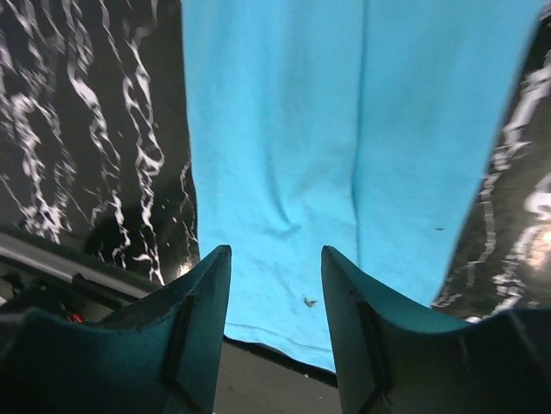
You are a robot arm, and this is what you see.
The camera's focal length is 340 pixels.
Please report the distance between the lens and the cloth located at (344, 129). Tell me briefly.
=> 21.5 centimeters or so.
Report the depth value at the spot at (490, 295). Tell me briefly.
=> 23.2 centimeters or so.
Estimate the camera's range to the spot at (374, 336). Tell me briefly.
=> About 7.0 centimeters from the camera.
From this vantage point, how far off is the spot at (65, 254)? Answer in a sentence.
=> The spot at (65, 254) sits about 38.0 centimeters away.
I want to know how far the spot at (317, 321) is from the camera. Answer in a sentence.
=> It's roughly 28.5 centimeters from the lens.
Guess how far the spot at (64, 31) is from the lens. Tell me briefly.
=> Looks like 26.2 centimeters.
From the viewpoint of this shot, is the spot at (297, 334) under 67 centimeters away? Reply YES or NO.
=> YES
